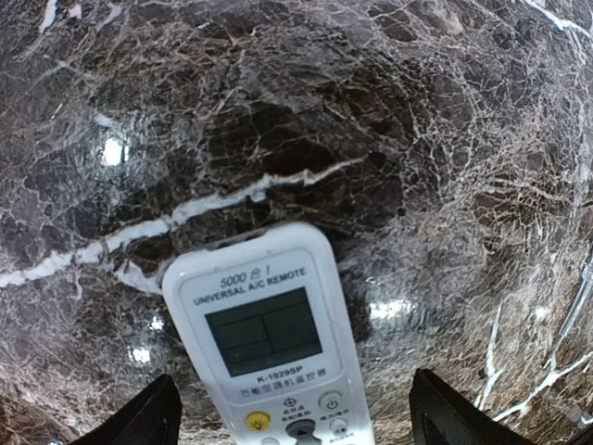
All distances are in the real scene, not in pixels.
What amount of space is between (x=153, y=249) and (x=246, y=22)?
8.3 cm

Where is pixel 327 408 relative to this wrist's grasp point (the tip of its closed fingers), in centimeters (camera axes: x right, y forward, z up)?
(1.0, 0.0, -0.7)

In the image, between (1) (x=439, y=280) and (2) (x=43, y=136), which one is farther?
(1) (x=439, y=280)

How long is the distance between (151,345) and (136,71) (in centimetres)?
9.8

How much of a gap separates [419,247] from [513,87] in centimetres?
8.5

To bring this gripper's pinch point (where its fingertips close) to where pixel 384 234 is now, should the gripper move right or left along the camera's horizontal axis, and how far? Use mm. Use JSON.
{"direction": "right", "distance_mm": 31}

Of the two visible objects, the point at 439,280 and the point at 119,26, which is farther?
the point at 439,280

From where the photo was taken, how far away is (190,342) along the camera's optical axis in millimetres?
84

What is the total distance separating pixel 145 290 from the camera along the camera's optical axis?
0.10 m

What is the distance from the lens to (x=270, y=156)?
100 mm

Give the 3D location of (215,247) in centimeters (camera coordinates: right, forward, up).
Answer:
(-2.0, 8.5, -0.6)

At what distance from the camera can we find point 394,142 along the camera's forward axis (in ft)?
0.34

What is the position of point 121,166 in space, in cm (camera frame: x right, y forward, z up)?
(-5.5, 9.5, 1.9)

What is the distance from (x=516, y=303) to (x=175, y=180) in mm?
159

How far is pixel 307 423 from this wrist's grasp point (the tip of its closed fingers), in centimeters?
1.4

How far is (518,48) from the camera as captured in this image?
0.341 ft

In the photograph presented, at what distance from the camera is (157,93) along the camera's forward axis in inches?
3.63

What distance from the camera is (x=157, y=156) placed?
9.6 cm

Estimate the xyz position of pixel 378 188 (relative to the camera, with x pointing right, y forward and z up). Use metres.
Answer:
(0.031, 0.106, 0.012)

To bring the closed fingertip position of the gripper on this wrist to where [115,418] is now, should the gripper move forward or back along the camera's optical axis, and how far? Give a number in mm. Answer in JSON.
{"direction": "back", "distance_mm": 30}

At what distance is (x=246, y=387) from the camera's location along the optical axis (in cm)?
8.8

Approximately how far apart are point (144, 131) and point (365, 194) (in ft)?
0.25

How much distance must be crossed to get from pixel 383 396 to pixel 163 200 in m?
0.12

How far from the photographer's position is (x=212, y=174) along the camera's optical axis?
0.325ft
